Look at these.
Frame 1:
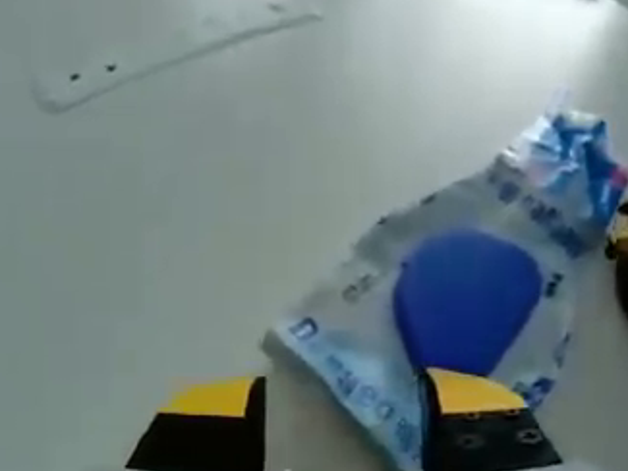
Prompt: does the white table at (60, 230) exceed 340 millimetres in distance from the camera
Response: Nope.

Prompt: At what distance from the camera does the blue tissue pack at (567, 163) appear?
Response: About 261 millimetres.

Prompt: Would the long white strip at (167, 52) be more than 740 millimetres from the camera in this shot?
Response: Nope.

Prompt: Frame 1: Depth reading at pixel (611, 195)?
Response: About 292 millimetres.

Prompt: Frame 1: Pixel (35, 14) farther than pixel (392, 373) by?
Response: About 172 millimetres.

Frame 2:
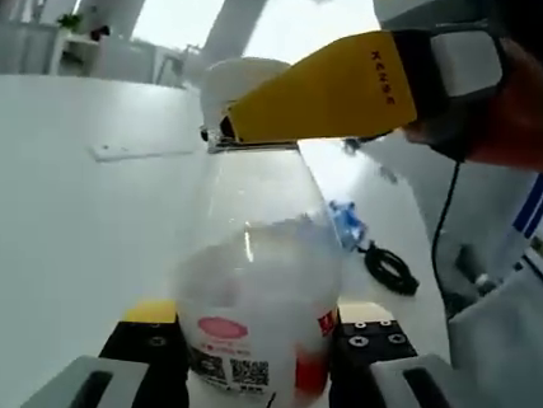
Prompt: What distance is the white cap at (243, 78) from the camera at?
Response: About 70 millimetres.

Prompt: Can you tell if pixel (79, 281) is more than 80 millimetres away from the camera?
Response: Yep.

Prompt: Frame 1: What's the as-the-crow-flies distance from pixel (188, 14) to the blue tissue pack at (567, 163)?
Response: About 387 millimetres.

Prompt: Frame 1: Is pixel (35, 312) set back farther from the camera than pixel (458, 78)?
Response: Nope.

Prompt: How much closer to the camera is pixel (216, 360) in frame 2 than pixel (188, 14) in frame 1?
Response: 298 millimetres.

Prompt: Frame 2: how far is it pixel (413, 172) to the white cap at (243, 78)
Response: About 2481 millimetres.

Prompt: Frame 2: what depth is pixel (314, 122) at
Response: About 61 millimetres.

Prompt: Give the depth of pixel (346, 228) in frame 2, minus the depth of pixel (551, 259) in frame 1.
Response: 197 millimetres.

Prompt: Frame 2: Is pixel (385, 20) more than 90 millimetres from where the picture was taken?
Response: Yep.

